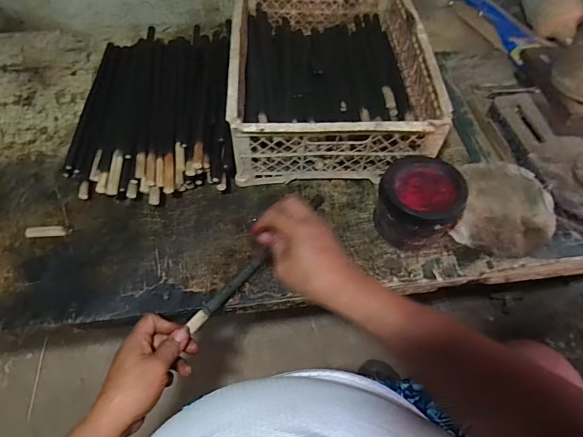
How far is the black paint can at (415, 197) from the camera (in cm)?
56.8
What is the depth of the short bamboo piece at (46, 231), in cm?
59.8
